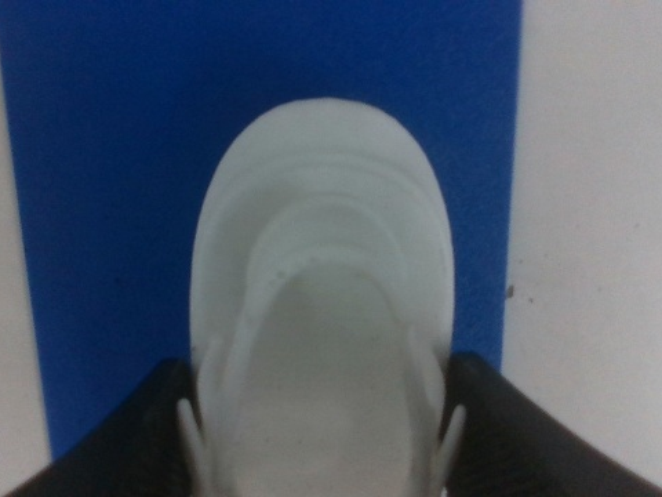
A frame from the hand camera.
Query: What's the camera depth reading for the shoe @ (323,249)?
1. 4.7 in 2. 15.9 in 3. 8.6 in
Result: 1. 4.7 in
Query: the spot at (168,413) or the mat @ (104,207) nearer to camera
1. the spot at (168,413) 2. the mat @ (104,207)
Result: 1. the spot at (168,413)
Query: What is the direct line distance between the shoe @ (323,249) and the spot at (390,384)?
1. 2.4 in 2. 1.1 in 3. 3.4 in 4. 1.6 in
Result: 2. 1.1 in
